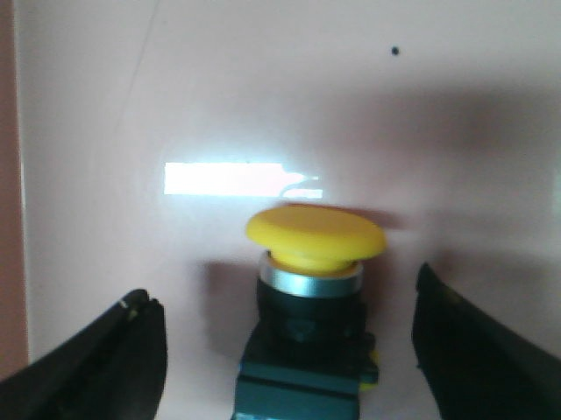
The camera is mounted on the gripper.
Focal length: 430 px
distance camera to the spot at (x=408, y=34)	0.134 m
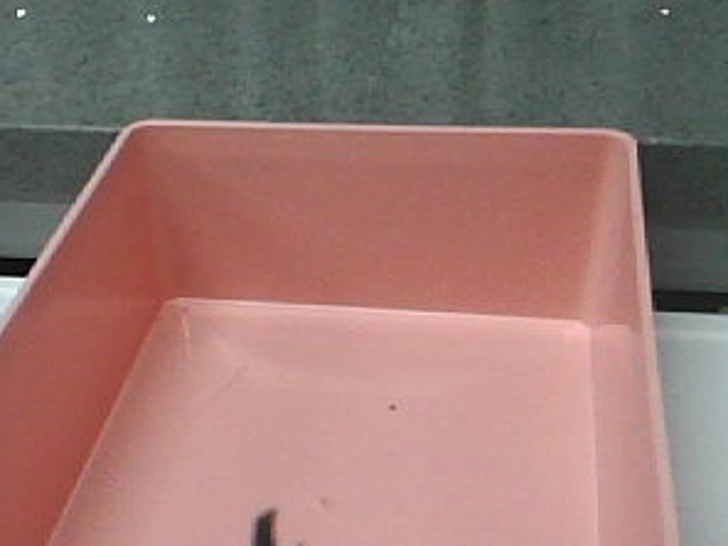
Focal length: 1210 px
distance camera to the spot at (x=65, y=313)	0.494 m
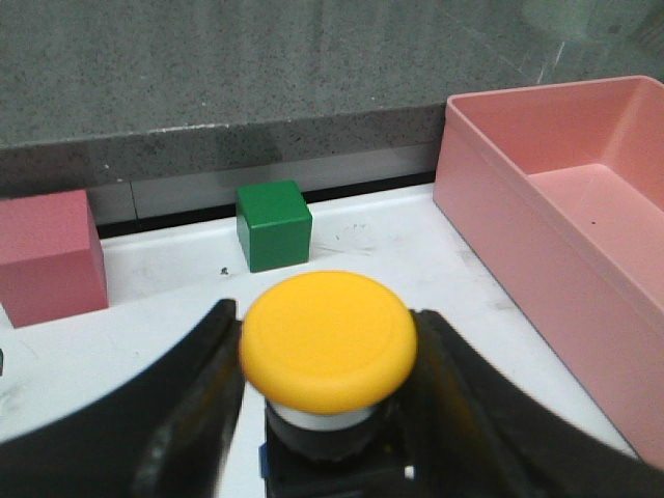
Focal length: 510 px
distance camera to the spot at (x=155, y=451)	0.066 m
